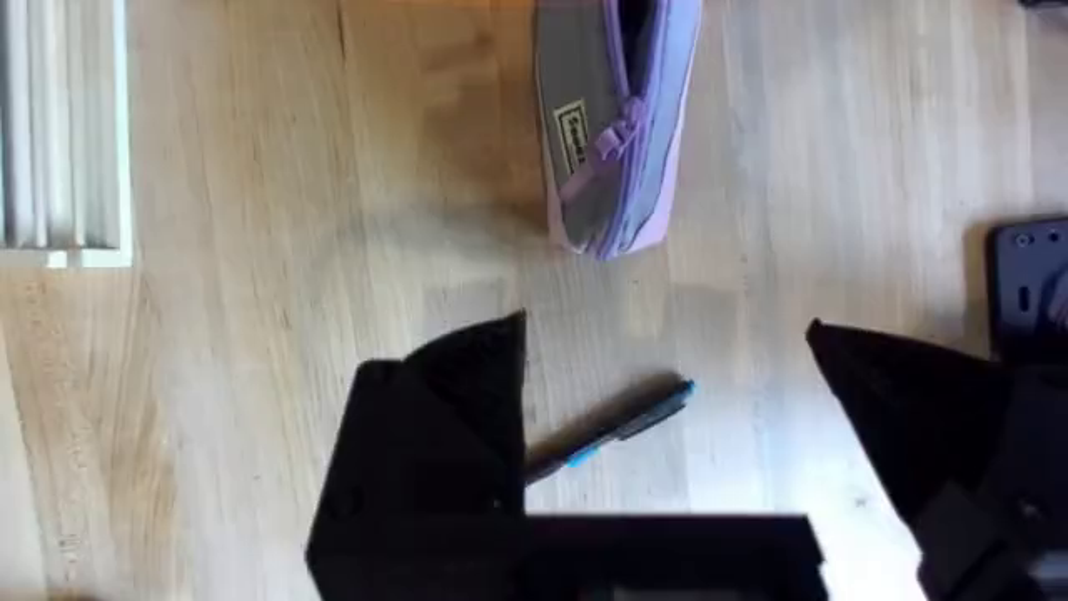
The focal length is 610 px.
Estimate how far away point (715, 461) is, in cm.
38.7
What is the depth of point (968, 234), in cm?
37.9
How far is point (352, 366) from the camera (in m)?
0.380
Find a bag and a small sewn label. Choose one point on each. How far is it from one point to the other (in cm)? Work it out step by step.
Bag: at (618, 44), depth ≈ 27.0 cm
Small sewn label: at (573, 124), depth ≈ 31.5 cm
Gap across the image ≈ 2.8 cm
Depth gap = 31.5 - 27.0 = 4.5 cm
Straight-line distance = sqrt(gap across the image^2 + depth gap^2) = sqrt(2.8^2 + 4.5^2) = 5.3 cm
